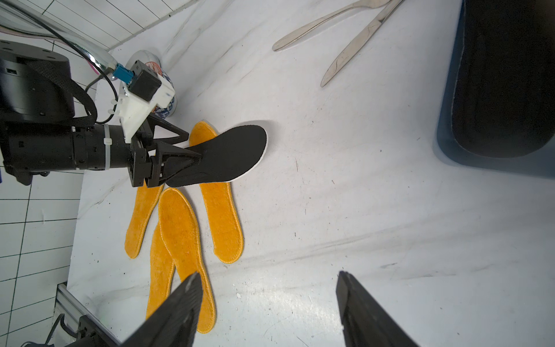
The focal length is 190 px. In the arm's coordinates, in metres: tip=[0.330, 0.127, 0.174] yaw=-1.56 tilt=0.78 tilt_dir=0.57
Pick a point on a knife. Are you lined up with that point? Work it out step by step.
Knife: at (359, 41)
Going straight down, the gripper lands at: (332, 241)
Offset right in the image: about 0.046 m
Offset up in the image: about 0.231 m
Image right, in the arm's axes = (cos(yaw), sin(yaw)) = (cos(-1.56), sin(-1.56)) = (0.011, -1.000)
Image up, in the arm's axes = (-sin(yaw), cos(yaw)) = (1.000, 0.011)
Move = offset right * image right + offset up * image up = 0.046 * (0.011, -1.000) + 0.231 * (1.000, 0.011) = (0.232, -0.043) m
Target = tip + move = (0.330, 0.127) + (0.232, -0.043) = (0.562, 0.084) m
Distance to move = sqrt(0.232^2 + (-0.043)^2) = 0.236 m
Lined up (within 0.02 m)? 0.236 >= 0.02, so no
